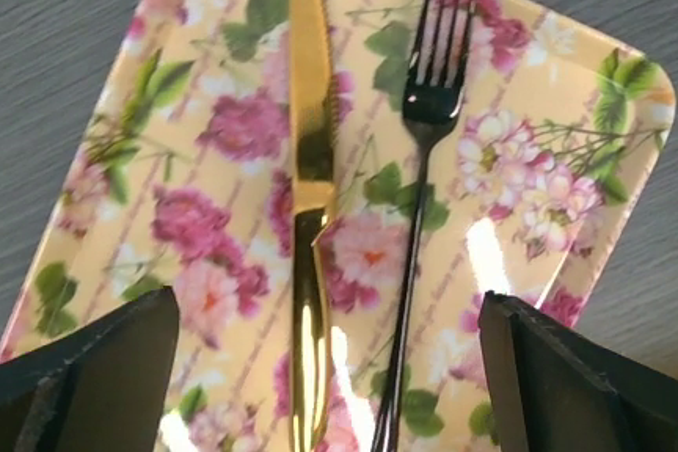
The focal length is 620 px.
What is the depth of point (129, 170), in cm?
26.8
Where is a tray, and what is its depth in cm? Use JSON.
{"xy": [176, 190], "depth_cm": 26.6}
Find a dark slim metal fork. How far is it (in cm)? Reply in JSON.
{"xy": [430, 104], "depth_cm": 25.1}
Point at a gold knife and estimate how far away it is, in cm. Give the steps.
Pixel: (313, 116)
Edge pixels: (294, 199), (335, 199)
Apparent size = 335 - 294 = 41 px
Real size ~ 1.7 cm
Distance = focal length * real size / apparent size = 620 * 1.7 / 41 = 25.7 cm
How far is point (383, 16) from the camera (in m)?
0.254
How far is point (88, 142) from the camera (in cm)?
25.6
